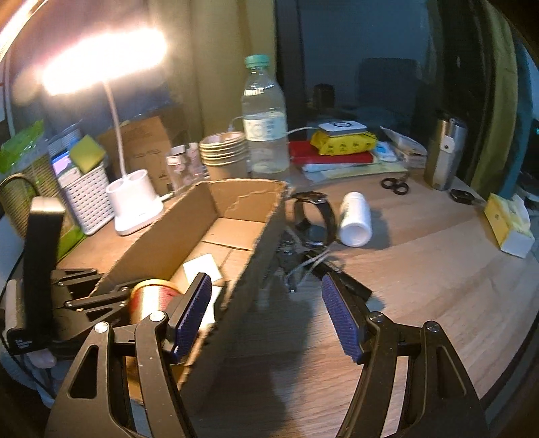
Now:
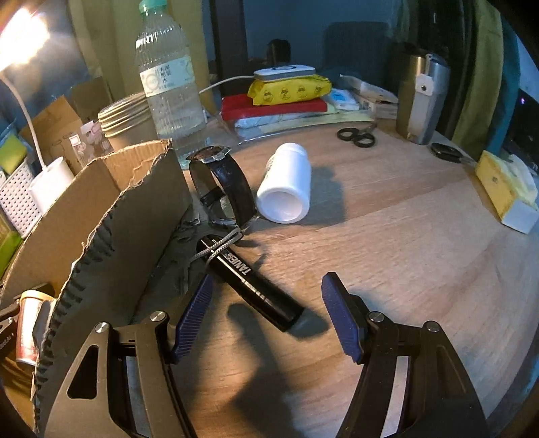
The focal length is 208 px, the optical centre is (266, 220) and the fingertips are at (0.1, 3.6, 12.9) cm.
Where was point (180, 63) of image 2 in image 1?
[280, 120]
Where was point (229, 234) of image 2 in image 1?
[325, 251]
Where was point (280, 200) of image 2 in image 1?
[354, 231]
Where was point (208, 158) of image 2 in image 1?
[316, 200]
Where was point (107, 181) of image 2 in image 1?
[208, 201]
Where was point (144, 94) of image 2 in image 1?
[244, 137]
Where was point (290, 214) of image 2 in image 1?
[358, 240]
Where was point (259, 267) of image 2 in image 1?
[340, 272]
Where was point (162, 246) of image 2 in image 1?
[272, 256]
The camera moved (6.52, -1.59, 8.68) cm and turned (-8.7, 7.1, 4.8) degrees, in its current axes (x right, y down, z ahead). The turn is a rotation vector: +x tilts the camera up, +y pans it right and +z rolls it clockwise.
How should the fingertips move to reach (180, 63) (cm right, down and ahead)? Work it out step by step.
Same point in image 1: (280, 120)
Lens distortion: too large to triangulate
Depth: about 15.8 cm
Right of the camera: about -9.0 cm
Down from the camera: about -16.5 cm
From the fingertips = (right, down, depth) - fingertips = (-9.0, -16.5, 15.8) - (0.1, 3.6, 12.9) = (-9.1, -20.1, 2.9) cm
Between the fingers? no
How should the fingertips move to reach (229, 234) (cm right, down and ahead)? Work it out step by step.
Same point in image 1: (325, 251)
Lens distortion: small
With the camera's turn undone = (325, 251) rotated by (8.7, -7.1, -4.8) degrees = (299, 215)
Parallax in x = 299 - 229 = 70 px
Pixels from centre = 299 - 266 = 33 px
Depth = (focal length * move right - pixels from centre * move ahead) / parallax = (208 * 6.52 - 33 * 8.68) / 70 = (1356.16 - 286.44) / 70 = 1069.72 / 70 = 15.3 cm
Right of the camera = (x - centre x) * depth / focal length = (229 - 266) * 15.3 / 208 = -2.7 cm
Down from the camera = (y - centre y) * depth / focal length = (234 - 220) * 15.3 / 208 = 1.0 cm
From the fingertips = (right, down, depth) - fingertips = (-2.7, 1.0, 15.3) - (0.1, 3.6, 12.9) = (-2.8, -2.6, 2.4) cm
Between the fingers? no
